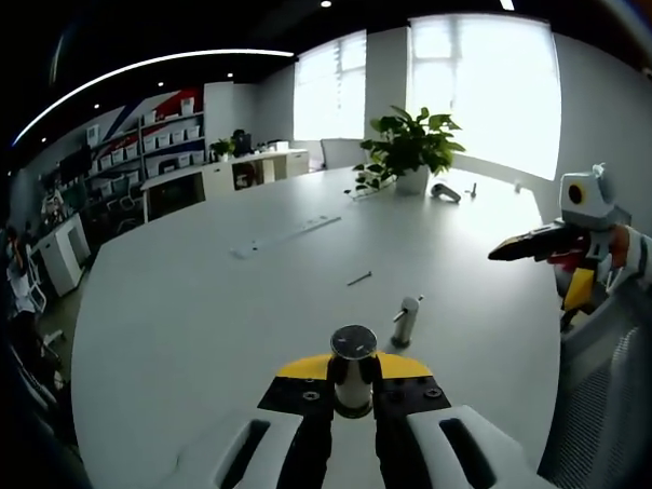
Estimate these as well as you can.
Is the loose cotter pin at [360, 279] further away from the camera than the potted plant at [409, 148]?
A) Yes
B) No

B

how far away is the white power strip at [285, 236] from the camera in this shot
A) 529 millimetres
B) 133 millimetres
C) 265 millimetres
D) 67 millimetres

A

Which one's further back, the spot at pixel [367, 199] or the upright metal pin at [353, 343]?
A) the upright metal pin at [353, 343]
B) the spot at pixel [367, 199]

B

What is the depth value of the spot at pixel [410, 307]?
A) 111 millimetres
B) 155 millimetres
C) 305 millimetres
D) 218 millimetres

D

